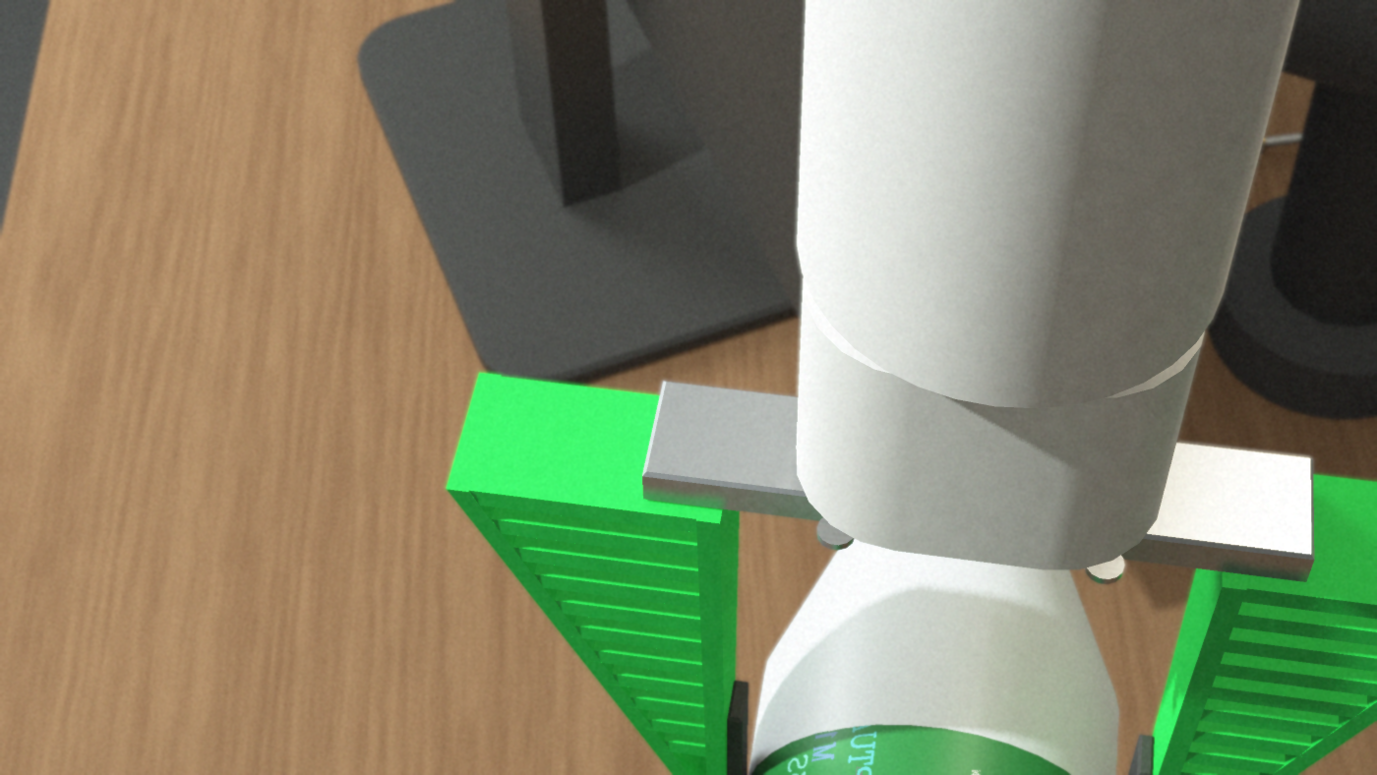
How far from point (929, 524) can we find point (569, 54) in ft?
1.948

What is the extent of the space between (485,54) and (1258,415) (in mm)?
359

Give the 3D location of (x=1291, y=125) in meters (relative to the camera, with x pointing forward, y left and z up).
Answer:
(0.939, -0.251, 0.109)

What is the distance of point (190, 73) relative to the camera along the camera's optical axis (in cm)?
98.0

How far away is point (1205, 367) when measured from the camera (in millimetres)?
861

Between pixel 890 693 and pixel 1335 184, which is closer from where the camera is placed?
pixel 890 693

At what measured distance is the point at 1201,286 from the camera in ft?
0.790

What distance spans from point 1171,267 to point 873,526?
62 mm

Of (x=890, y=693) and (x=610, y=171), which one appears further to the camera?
(x=610, y=171)

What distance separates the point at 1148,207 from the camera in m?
0.222

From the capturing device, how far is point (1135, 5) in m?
0.200

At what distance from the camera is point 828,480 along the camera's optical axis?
0.278 m

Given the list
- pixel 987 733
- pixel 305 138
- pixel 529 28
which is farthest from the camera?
pixel 305 138

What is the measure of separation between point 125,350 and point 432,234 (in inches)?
5.06

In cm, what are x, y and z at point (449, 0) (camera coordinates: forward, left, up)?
(100.4, 10.7, 17.2)

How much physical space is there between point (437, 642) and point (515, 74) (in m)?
0.252

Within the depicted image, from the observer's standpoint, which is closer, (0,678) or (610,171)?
(0,678)

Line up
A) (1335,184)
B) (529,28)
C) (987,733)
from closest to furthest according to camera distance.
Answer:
(987,733), (1335,184), (529,28)

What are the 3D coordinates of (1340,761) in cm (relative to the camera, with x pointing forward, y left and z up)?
(75.5, -21.8, -12.5)

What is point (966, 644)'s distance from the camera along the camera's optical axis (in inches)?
13.95

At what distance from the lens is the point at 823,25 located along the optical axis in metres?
0.224

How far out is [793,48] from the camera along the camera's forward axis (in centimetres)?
63.3

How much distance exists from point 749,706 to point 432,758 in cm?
11.0
